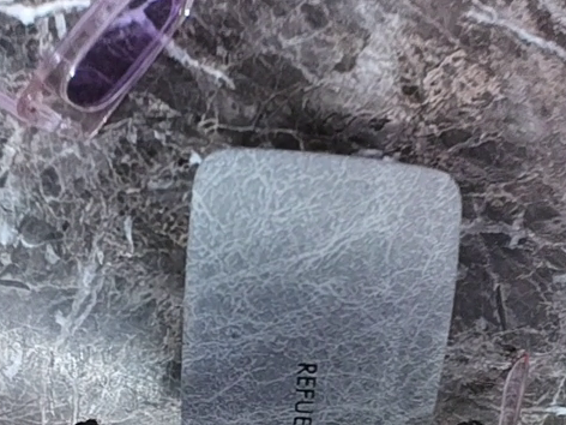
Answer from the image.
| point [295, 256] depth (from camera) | 3.6 in |
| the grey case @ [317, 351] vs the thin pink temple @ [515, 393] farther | The thin pink temple |
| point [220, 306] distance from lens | 3.6 in |
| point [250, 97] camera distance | 5.0 in |
